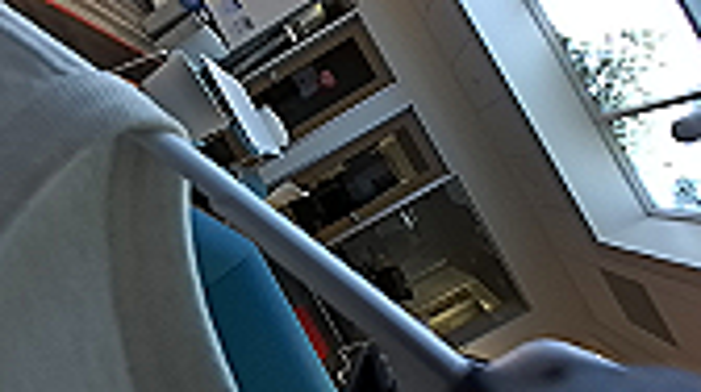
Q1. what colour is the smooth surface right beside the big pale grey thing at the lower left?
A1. teal blue

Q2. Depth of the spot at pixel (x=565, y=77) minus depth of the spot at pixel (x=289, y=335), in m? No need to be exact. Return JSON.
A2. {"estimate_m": 2.0}

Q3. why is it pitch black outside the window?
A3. it isn't black out there, it looks bright with some leafy greenery.

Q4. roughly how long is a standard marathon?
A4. about 42 kilometres

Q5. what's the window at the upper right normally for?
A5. it lets in daylight and lets people see outside.

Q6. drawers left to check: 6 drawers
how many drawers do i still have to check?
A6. you still have 6 drawers to check.

